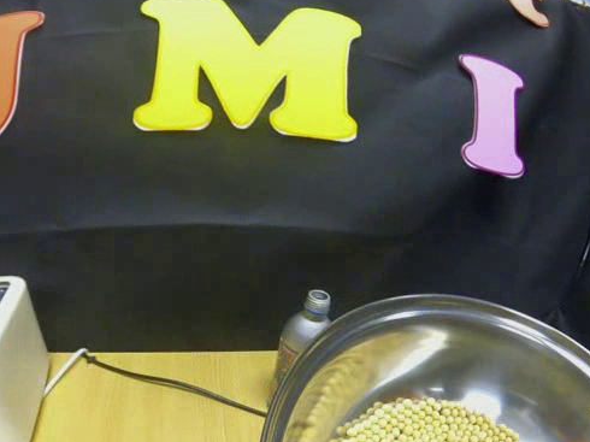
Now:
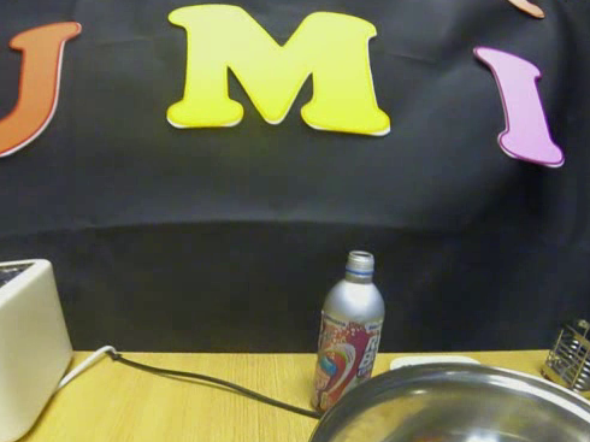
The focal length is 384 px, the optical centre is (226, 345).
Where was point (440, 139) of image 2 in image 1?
[404, 147]
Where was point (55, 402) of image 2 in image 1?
[44, 411]
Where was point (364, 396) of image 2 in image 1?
moved
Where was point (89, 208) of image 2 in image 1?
[53, 212]
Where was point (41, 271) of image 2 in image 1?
[19, 294]
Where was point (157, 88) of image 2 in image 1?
[123, 87]
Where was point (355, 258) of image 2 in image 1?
[312, 298]
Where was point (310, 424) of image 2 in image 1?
[267, 425]
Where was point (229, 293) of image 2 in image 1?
[190, 291]
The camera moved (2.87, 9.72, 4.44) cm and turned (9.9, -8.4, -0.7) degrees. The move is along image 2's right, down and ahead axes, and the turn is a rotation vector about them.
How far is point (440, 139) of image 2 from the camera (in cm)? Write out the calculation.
Match in image 1: (404, 147)
Lens distortion: too large to triangulate
Depth by eye: about 44.9 cm
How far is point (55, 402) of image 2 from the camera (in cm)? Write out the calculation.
Match in image 1: (44, 411)
Lens distortion: too large to triangulate
Depth by eye: about 40.7 cm
